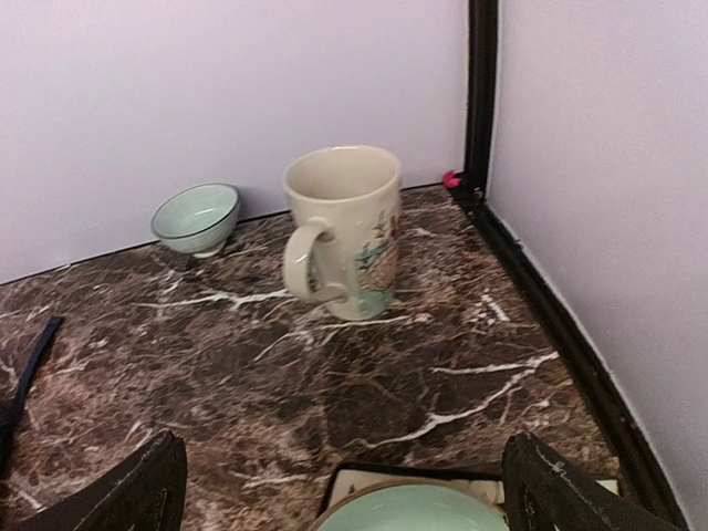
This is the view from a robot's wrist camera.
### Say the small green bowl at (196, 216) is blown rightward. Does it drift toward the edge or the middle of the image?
The middle.

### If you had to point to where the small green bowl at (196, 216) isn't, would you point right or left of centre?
Right.

